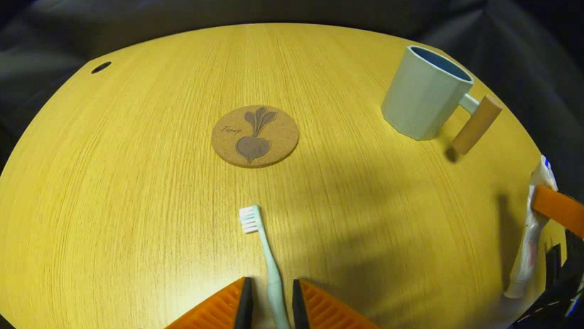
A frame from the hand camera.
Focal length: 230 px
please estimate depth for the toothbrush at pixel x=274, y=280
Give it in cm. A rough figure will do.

Around 13 centimeters

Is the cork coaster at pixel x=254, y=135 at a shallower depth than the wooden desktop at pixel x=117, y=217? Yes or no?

No

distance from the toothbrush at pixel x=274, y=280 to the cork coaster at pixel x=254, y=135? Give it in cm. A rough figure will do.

Around 15 centimeters

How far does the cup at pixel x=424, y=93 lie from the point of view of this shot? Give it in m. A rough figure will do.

Around 0.18 meters

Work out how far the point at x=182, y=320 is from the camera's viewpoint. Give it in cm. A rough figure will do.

Around 7 centimeters

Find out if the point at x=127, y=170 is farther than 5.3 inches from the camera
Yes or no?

Yes

